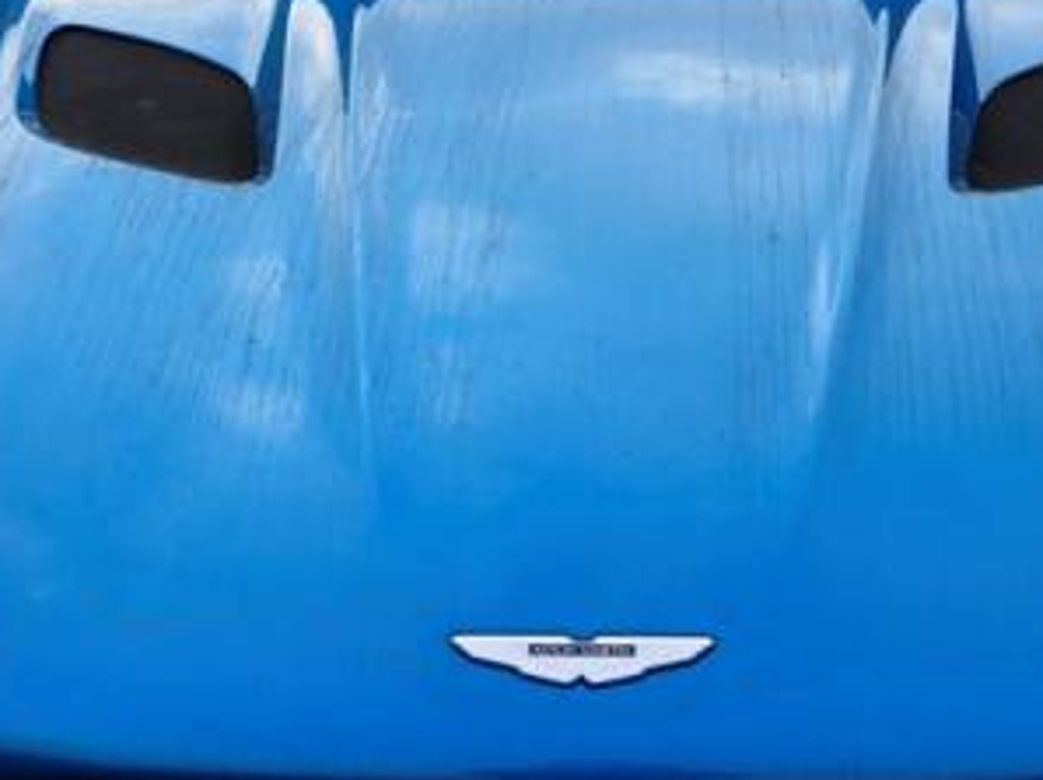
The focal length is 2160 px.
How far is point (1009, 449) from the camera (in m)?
1.574
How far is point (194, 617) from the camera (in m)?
1.503
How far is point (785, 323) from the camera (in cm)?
164.2
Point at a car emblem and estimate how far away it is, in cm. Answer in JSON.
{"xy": [582, 655], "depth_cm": 147.4}
